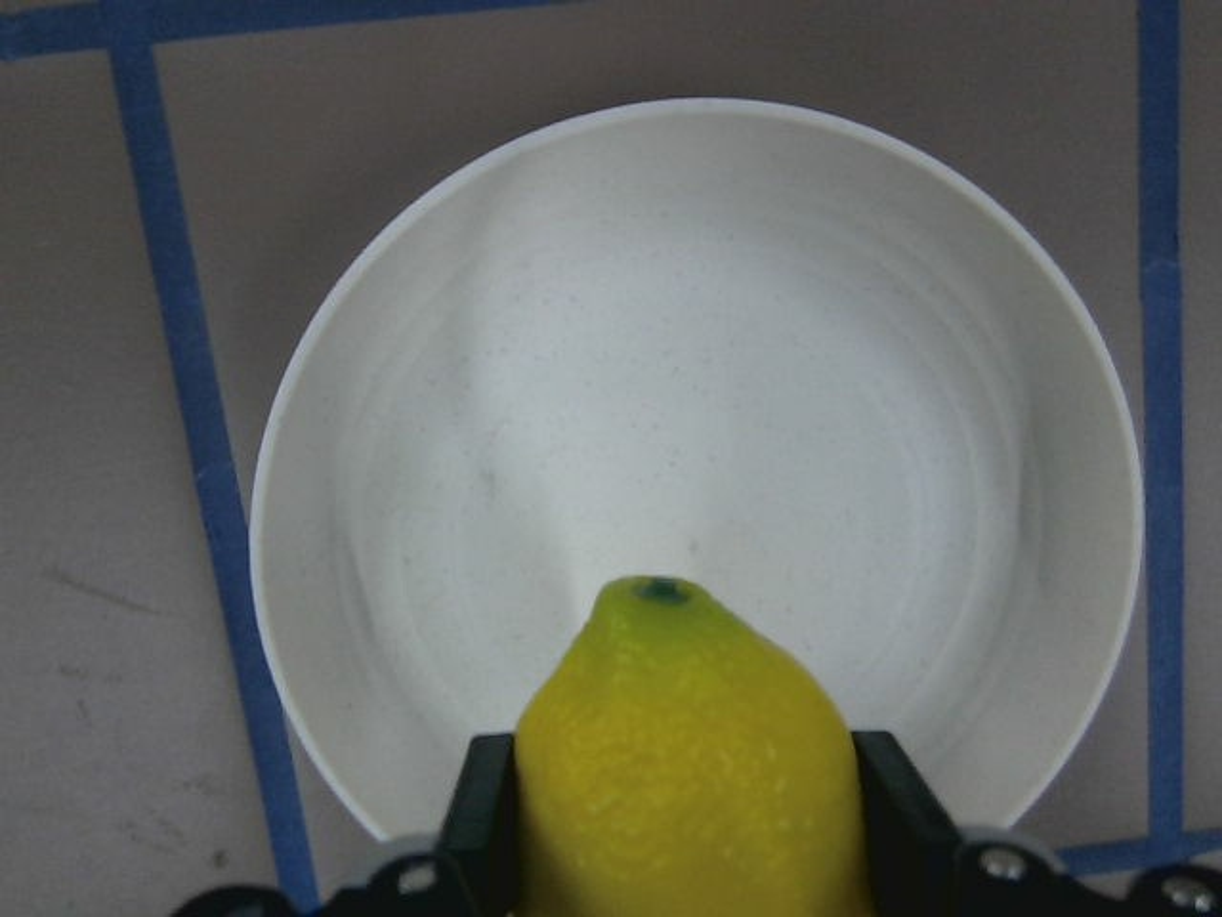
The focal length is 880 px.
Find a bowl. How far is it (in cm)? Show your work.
Pixel: (728, 344)
Edge pixels: (257, 474), (1137, 455)
Size in pixels = sqrt((1137 - 257)^2 + (474 - 455)^2) = 880 px
Actual size: about 18.9 cm
Distance = focal length * actual size / size in pixels = 880 * 18.9 / 880 = 18.9 cm
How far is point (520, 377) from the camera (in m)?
0.207
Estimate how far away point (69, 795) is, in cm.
22.6
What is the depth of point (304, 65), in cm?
19.6
